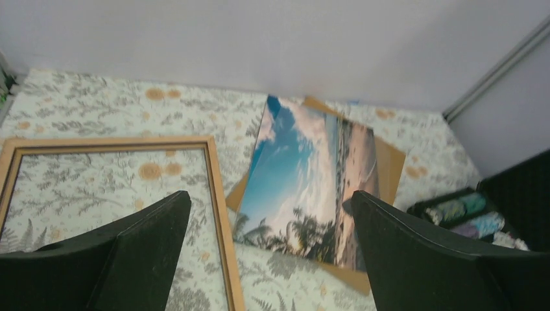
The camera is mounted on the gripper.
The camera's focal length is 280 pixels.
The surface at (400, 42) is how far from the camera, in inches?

26.1 inches

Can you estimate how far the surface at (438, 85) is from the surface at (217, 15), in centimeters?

66.0 centimeters

